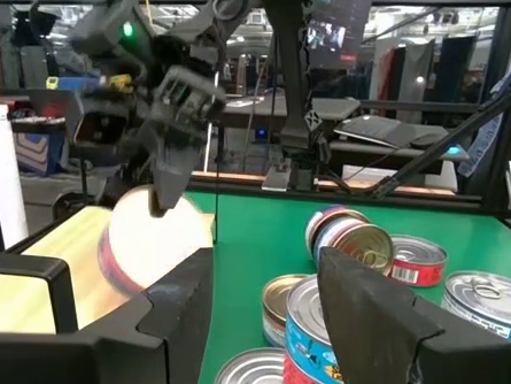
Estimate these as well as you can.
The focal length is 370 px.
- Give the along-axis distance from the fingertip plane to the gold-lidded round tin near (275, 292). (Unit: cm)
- 20.9 cm
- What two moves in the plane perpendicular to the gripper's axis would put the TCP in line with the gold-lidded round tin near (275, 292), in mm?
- Right by 28 mm and down by 151 mm
